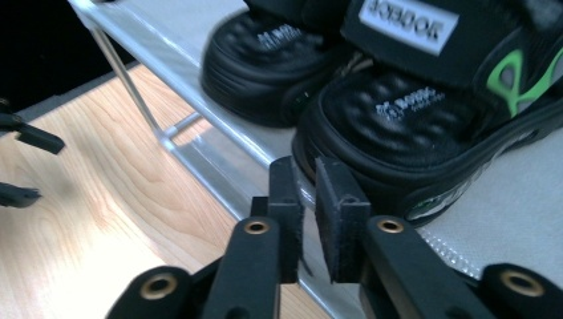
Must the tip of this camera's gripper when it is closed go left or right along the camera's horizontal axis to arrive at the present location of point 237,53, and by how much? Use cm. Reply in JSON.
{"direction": "left", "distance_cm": 3.0}

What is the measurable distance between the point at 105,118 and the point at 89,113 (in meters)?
0.030

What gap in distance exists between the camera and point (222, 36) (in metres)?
0.145

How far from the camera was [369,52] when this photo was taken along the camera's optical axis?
120mm

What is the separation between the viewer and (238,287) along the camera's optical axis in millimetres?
50

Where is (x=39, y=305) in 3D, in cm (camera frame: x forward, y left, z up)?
(28.1, 23.7, -14.3)

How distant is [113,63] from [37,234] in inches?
8.44

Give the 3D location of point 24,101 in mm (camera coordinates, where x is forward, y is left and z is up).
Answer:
(1290, 1154, 259)

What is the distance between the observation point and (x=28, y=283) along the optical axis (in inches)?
11.52

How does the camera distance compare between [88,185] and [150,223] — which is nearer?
[150,223]

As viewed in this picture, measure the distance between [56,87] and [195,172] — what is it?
55.05 inches

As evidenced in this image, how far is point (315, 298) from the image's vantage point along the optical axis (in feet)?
0.896

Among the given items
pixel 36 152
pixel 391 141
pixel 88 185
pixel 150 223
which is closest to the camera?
pixel 391 141

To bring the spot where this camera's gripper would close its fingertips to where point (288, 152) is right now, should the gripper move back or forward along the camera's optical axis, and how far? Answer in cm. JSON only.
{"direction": "forward", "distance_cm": 2.7}

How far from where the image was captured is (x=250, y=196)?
0.335m

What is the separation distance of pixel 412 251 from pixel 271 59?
0.107 metres

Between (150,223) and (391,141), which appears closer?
(391,141)

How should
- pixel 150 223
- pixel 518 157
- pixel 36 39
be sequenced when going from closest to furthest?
1. pixel 518 157
2. pixel 150 223
3. pixel 36 39

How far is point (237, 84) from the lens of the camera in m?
0.137

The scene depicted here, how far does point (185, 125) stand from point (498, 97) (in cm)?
36.2

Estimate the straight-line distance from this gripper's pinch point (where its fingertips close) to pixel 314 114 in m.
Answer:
0.028

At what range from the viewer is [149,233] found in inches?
12.46

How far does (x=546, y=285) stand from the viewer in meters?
0.051

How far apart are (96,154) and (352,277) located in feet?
1.319

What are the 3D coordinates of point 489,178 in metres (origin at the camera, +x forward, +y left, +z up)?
(0.137, -0.100, -0.009)

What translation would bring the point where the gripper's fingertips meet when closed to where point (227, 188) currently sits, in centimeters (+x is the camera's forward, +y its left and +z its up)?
(23.0, 7.2, -2.7)
